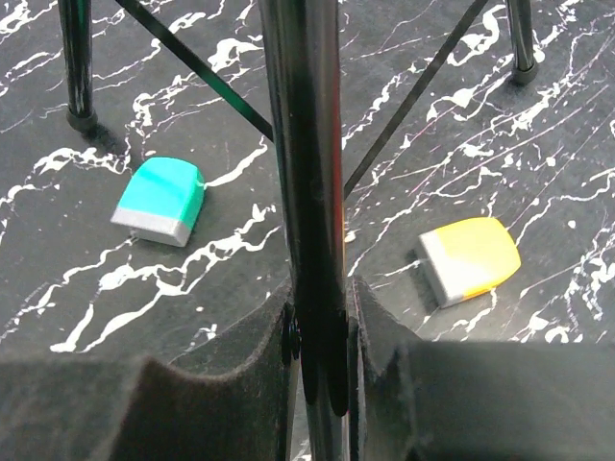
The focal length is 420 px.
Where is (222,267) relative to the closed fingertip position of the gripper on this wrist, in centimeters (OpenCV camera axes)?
(-5.8, 0.4, 11.6)

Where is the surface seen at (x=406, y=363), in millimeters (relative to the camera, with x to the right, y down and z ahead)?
(8, 11, 33)

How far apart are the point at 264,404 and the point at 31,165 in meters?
0.32

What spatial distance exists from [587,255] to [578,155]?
0.254 ft

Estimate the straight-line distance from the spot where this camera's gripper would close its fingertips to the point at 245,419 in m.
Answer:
0.10

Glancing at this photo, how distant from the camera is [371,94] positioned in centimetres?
31.3

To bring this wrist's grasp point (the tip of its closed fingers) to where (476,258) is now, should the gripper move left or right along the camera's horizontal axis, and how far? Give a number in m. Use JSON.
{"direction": "right", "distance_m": 0.091}

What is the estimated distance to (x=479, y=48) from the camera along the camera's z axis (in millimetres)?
325

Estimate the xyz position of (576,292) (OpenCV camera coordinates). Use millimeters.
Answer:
(164, 38, 239)

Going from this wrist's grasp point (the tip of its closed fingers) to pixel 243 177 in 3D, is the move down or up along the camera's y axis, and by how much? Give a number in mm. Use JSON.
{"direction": "up", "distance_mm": 56}

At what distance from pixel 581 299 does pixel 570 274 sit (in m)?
0.02

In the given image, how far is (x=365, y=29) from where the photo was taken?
0.34 meters

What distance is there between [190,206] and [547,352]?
0.829 ft

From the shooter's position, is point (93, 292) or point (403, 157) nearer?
point (93, 292)

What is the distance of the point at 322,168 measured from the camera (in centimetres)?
7.7

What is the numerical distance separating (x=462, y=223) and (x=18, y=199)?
0.29m

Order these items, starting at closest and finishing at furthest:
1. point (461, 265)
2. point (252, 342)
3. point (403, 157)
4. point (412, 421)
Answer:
point (412, 421), point (252, 342), point (461, 265), point (403, 157)

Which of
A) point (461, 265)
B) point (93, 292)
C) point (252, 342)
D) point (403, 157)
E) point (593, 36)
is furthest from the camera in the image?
point (593, 36)

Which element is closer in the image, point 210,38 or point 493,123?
point 493,123

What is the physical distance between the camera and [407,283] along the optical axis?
0.25m

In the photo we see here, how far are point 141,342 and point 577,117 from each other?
0.33m

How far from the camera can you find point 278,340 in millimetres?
90

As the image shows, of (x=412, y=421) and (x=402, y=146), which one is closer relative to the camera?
(x=412, y=421)

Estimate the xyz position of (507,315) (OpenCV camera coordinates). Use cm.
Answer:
(12.0, 5.1, 23.7)

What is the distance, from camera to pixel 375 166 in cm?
28.7

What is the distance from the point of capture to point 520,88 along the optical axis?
12.03 inches

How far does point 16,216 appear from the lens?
29.2 centimetres
